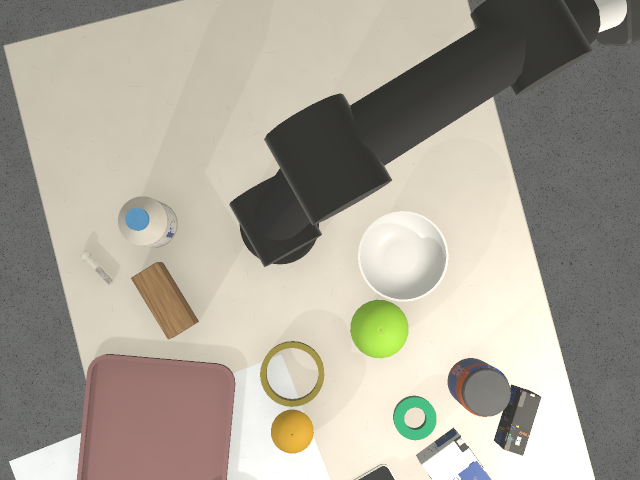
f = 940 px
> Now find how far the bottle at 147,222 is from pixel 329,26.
roughly 0.41 m
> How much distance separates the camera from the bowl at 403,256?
roughly 1.39 m
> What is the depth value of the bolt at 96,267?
roughly 1.38 m
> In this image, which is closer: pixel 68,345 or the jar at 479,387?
the jar at 479,387
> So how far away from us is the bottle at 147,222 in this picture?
roughly 1.25 m
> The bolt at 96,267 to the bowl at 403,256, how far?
roughly 0.45 m
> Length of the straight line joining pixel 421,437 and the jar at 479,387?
roughly 0.16 m
